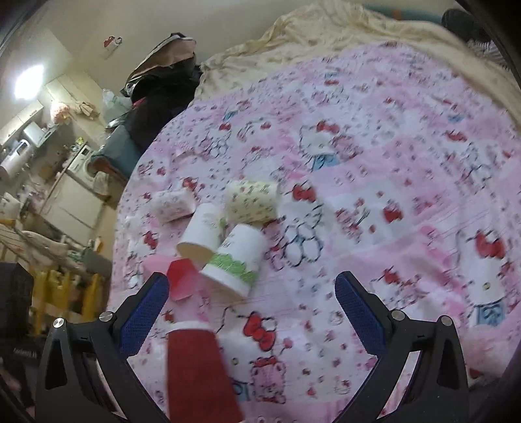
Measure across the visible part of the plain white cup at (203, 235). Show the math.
Real size ≈ 9.4 cm
Edge pixels: (190, 259), (219, 206)
Size in pixels = √((219 − 190)² + (259 − 206)²) = 60 px
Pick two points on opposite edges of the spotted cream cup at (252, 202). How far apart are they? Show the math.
Real size ≈ 7.3 cm
Edge pixels: (224, 201), (277, 203)
Size in pixels = √((277 − 224)² + (203 − 201)²) = 53 px
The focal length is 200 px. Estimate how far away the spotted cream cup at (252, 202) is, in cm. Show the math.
Depth = focal length × real size / size in pixels = 200 × 7.3 / 53 = 27.5 cm
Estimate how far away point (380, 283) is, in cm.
18.4
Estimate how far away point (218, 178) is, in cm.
42.5
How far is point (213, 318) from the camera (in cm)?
25.8
